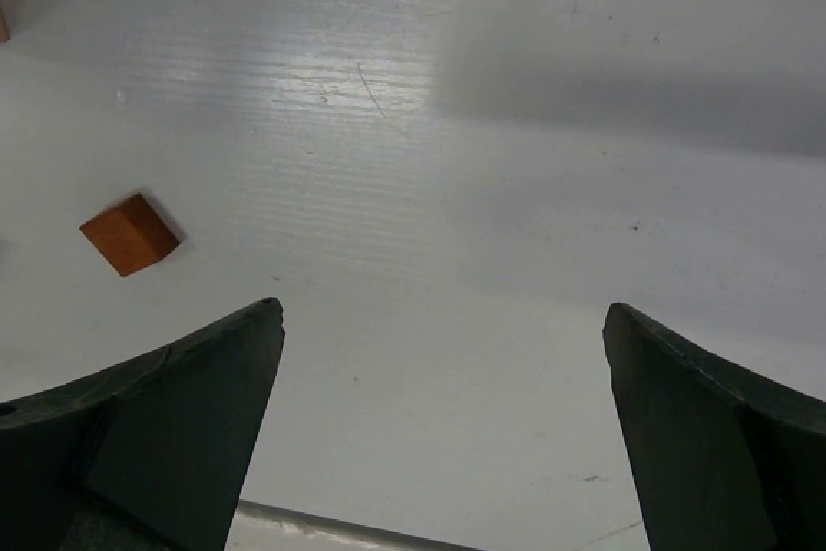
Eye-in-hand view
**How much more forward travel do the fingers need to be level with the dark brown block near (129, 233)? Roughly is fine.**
0.08 metres.

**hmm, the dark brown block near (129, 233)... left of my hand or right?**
Left.

